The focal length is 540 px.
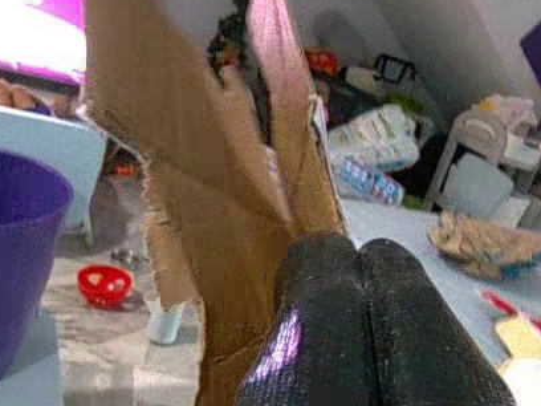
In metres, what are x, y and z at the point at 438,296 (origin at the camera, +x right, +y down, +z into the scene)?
(0.023, 0.013, 0.073)

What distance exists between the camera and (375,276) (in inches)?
3.12

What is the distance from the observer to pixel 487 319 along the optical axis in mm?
425

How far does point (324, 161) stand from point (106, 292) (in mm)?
1472

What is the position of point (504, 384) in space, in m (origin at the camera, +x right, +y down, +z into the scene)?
(0.028, 0.022, 0.063)

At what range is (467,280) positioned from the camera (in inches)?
19.57

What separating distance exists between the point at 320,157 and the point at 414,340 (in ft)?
0.25

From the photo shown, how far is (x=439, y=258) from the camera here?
0.53 metres

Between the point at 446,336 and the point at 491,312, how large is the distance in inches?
16.54

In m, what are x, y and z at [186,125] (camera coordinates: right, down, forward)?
(-0.018, -0.017, 0.122)

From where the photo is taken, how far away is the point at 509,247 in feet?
1.76

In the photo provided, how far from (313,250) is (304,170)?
0.05m

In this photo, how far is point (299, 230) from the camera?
0.433 ft

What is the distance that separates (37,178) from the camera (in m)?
0.88

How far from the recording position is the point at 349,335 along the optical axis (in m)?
0.06

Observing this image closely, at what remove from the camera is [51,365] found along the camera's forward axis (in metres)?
0.89
